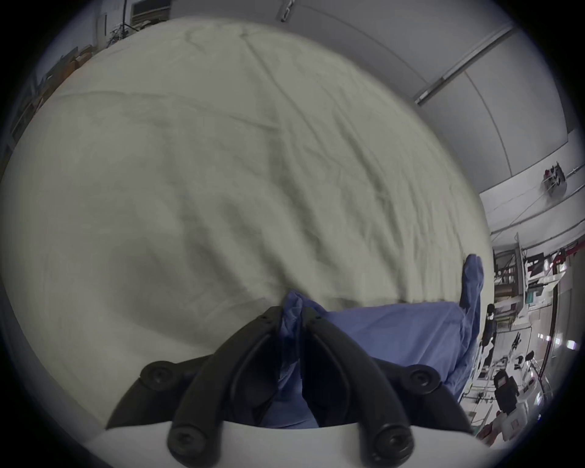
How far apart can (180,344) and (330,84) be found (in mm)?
328

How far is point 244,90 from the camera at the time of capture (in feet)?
0.413

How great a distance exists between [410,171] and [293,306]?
23.5 cm

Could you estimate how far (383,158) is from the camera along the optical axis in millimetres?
176

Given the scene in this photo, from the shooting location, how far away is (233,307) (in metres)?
0.092

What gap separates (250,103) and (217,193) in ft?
0.313

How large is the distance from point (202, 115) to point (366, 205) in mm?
161

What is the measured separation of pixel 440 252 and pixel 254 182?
0.857 ft

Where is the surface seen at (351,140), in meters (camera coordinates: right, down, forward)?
(0.062, -0.100, 0.160)

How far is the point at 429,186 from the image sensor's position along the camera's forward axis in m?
0.219

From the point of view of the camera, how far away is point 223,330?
0.086m

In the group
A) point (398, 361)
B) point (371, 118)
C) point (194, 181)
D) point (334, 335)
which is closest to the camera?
point (334, 335)

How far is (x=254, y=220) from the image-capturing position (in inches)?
4.18

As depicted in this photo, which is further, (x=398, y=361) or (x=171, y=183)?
(x=398, y=361)

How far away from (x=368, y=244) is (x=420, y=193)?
0.475 feet

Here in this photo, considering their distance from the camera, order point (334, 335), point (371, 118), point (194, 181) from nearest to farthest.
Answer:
1. point (334, 335)
2. point (194, 181)
3. point (371, 118)

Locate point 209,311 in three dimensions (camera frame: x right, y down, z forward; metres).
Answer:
(-0.048, 0.044, 0.086)

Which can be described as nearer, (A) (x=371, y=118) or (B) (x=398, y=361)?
(B) (x=398, y=361)

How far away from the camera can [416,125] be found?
0.300 m

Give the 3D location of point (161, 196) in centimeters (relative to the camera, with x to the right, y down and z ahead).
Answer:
(-8.3, -2.4, 8.7)

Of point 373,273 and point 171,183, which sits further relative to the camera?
point 373,273

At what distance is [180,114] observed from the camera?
0.325 feet

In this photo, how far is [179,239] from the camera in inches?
3.45
